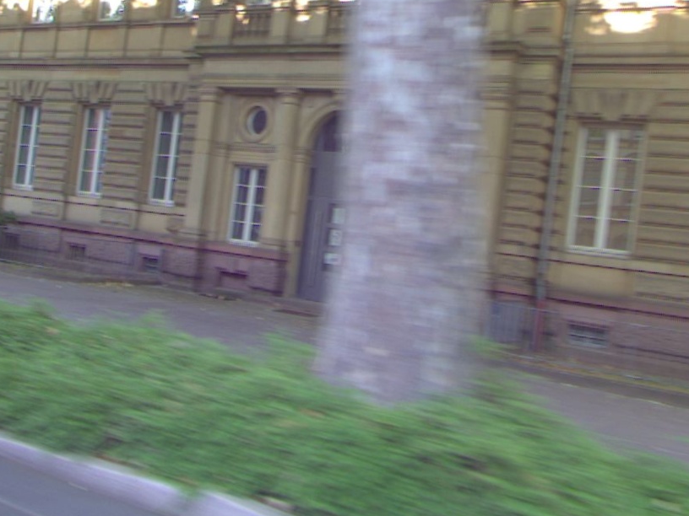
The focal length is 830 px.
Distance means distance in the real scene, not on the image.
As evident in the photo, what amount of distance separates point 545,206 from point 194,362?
10.7 m

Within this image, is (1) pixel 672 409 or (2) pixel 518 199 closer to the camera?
(1) pixel 672 409

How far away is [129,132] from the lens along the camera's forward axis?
2016 cm

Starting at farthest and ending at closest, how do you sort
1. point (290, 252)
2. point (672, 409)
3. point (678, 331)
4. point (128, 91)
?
point (128, 91), point (290, 252), point (678, 331), point (672, 409)

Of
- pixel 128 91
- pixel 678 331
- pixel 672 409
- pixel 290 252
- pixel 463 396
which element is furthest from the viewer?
pixel 128 91

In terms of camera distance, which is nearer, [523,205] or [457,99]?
[457,99]

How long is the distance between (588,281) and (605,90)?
10.7 feet

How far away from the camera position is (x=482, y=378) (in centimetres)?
498

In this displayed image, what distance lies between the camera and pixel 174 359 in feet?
19.0

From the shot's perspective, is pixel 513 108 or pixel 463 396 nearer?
pixel 463 396

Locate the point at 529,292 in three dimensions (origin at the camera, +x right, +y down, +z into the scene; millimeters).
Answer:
(3215, 578, 14823)

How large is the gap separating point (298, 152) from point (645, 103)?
6641 millimetres

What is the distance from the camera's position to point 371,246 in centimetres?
494

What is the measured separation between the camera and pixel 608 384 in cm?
1143

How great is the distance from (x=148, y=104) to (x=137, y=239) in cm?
318

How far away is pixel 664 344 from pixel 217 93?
33.3 feet

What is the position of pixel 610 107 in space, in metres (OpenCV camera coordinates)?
(4.67, -2.56, 15.01)

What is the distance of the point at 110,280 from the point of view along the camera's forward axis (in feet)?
56.0

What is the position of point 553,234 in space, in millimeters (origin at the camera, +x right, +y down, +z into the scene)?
(3777, -414, 15404)

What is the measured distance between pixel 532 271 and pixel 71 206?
12.2 metres

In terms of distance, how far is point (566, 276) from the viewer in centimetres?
1541

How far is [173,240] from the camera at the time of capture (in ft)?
59.7

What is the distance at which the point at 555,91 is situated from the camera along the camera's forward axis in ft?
49.1
